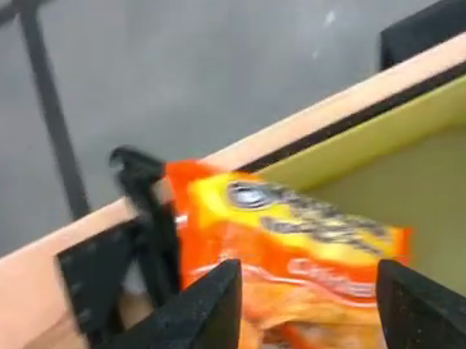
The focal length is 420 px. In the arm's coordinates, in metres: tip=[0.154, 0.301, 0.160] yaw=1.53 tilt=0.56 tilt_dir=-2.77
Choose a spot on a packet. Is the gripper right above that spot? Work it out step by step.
Packet: at (310, 249)
Where the gripper would land: (338, 275)
Offset right in the image: about -0.012 m
Offset up in the image: about 0.012 m
Image right, in the arm's axes = (cos(yaw), sin(yaw)) = (cos(1.53), sin(1.53)) = (0.041, 0.999)
Image up, in the arm's axes = (-sin(yaw), cos(yaw)) = (-0.999, 0.041)
Move = offset right * image right + offset up * image up = -0.012 * (0.041, 0.999) + 0.012 * (-0.999, 0.041) = (-0.012, -0.011) m
Goal = tip + move = (0.154, 0.301) + (-0.012, -0.011) = (0.142, 0.290) m
Length of the move = sqrt((-0.012)^2 + (-0.011)^2) = 0.016 m
Lined up (within 0.02 m)? 0.016 < 0.02, so yes
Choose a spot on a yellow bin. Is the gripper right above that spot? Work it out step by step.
Yellow bin: at (457, 168)
Where the gripper would land: (338, 275)
Offset right in the image: about 0.066 m
Offset up in the image: about 0.065 m
Image right, in the arm's axes = (cos(yaw), sin(yaw)) = (cos(1.53), sin(1.53)) = (0.041, 0.999)
Image up, in the arm's axes = (-sin(yaw), cos(yaw)) = (-0.999, 0.041)
Move = offset right * image right + offset up * image up = 0.066 * (0.041, 0.999) + 0.065 * (-0.999, 0.041) = (-0.062, 0.069) m
Goal = tip + move = (0.154, 0.301) + (-0.062, 0.069) = (0.092, 0.370) m
Length of the move = sqrt((-0.062)^2 + 0.069^2) = 0.093 m
Lined up (within 0.02 m)? 0.093 >= 0.02, so no
